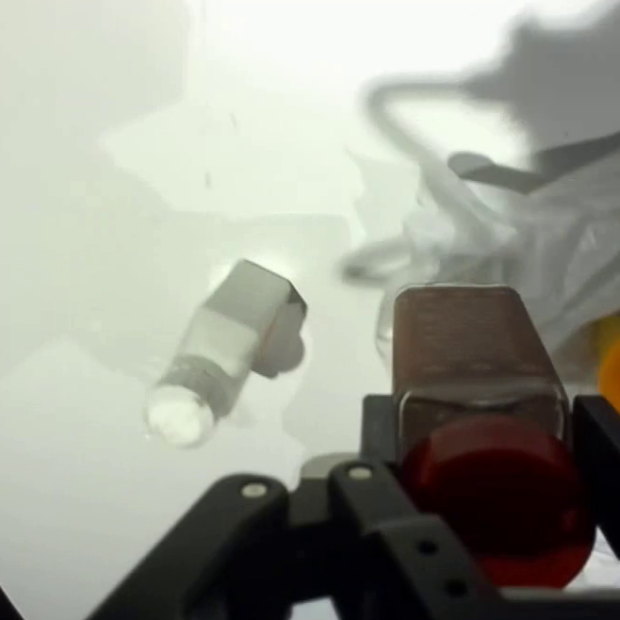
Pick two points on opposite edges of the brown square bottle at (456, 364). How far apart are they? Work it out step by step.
Real span: about 4.1 cm
Edge pixels: (393, 371), (549, 356)
Span in the image = sqrt((549 - 393)^2 + (371 - 356)^2) = 157 px
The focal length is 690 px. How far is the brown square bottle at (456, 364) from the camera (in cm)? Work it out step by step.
Distance = focal length * real span / span in the image = 690 * 4.1 / 157 = 18.0 cm
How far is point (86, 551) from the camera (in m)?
0.52
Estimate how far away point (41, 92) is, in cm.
36.0
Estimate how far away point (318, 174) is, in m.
0.36
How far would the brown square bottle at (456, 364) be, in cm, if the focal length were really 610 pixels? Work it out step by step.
Distance = focal length * real span / span in the image = 610 * 4.1 / 157 = 15.9 cm
